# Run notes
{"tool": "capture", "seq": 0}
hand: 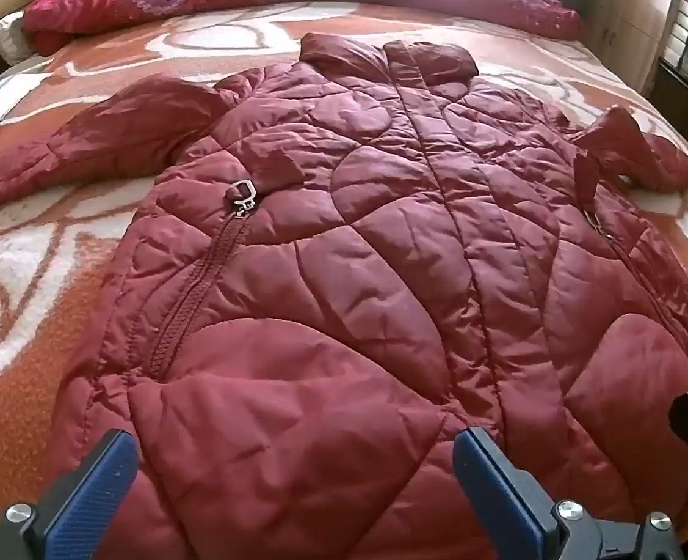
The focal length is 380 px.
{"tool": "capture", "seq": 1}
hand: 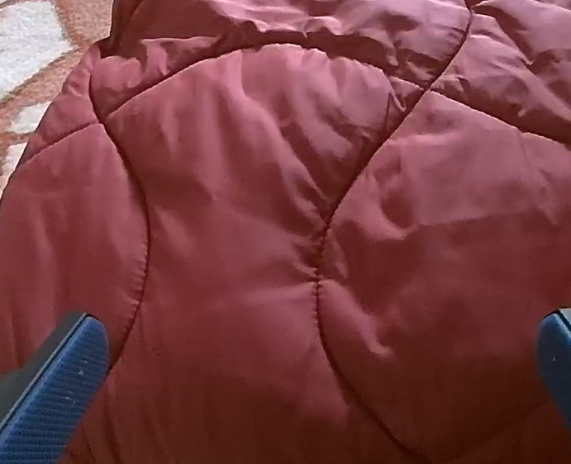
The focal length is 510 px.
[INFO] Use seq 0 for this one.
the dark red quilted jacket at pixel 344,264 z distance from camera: 22.5 cm
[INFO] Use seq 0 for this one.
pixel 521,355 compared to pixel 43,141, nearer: pixel 521,355
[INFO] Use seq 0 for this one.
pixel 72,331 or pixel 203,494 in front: pixel 203,494
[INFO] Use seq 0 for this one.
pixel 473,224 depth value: 26.3 cm
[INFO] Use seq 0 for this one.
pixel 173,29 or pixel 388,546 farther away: pixel 173,29
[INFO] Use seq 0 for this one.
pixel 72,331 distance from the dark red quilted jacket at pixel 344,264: 20.2 cm
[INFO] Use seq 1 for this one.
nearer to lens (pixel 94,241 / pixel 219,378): pixel 219,378
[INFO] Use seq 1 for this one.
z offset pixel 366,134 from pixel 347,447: 3.2 cm
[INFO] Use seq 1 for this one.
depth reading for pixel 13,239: 18.8 cm
